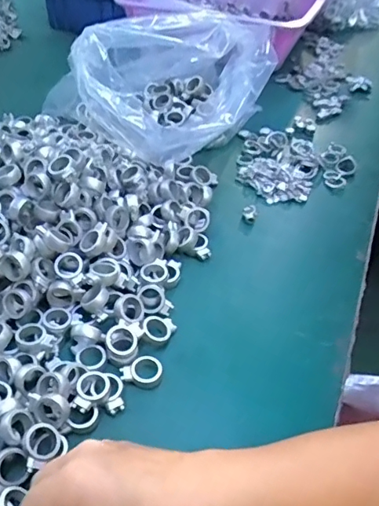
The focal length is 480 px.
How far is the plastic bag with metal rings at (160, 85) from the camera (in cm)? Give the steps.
Endpoints: (68, 64), (276, 64)
Actual size: about 24.4 cm
Size in the image = 276 - 68 = 208 px
Depth = focal length * actual size / size in the image = 480 * 24.4 / 208 = 56.3 cm
